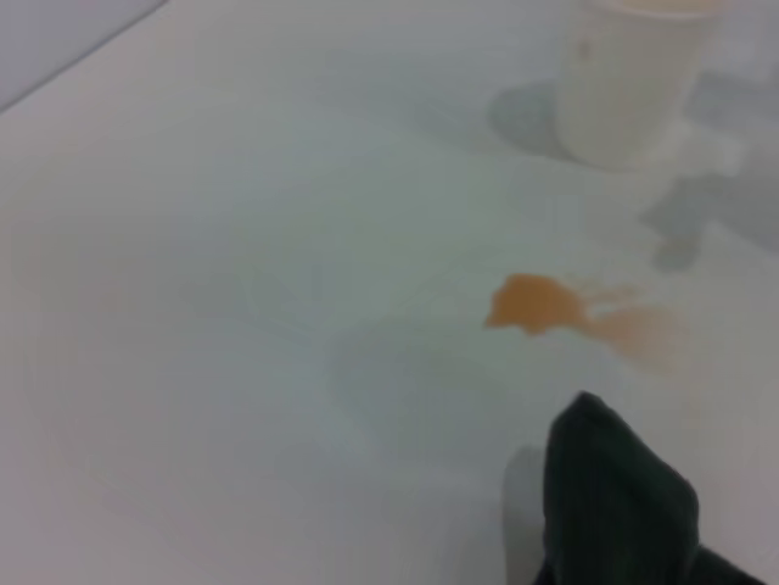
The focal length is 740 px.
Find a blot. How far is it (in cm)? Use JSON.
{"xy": [537, 304], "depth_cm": 29.7}
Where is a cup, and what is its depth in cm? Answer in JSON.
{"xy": [632, 79], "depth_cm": 31.8}
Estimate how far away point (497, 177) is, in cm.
35.3
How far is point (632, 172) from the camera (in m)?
0.357
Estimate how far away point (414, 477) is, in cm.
24.3
